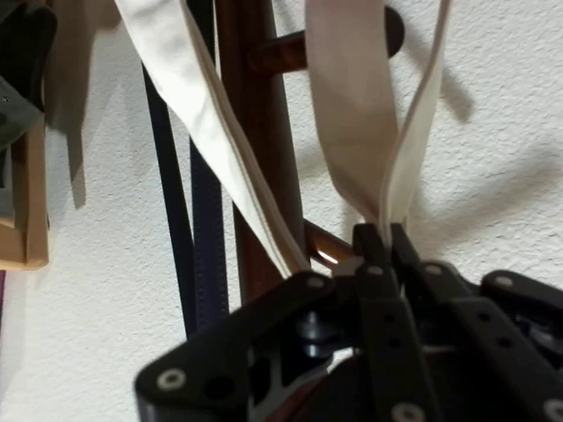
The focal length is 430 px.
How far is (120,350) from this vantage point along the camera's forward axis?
2.041 ft

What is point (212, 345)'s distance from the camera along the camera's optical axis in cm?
9.5

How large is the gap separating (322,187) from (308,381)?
0.385 meters

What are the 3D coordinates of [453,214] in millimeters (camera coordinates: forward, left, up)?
(408, -166, -4)

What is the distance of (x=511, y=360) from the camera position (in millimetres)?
81

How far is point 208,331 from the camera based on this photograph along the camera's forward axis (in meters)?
0.100

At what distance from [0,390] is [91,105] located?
1.723ft

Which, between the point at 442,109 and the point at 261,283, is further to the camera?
the point at 442,109

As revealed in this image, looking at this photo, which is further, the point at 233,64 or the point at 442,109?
the point at 442,109

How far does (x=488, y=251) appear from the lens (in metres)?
0.384

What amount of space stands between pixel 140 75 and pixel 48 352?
1.563 ft

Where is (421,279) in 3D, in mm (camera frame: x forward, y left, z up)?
(125, -41, -20)

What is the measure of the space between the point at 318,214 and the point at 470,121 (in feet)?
0.612

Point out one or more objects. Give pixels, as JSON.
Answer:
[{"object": "strap", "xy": [351, 99]}, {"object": "peg", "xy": [328, 243]}]

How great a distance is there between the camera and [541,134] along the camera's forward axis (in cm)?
37.2

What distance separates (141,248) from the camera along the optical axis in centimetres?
64.3

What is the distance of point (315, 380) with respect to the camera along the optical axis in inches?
4.78
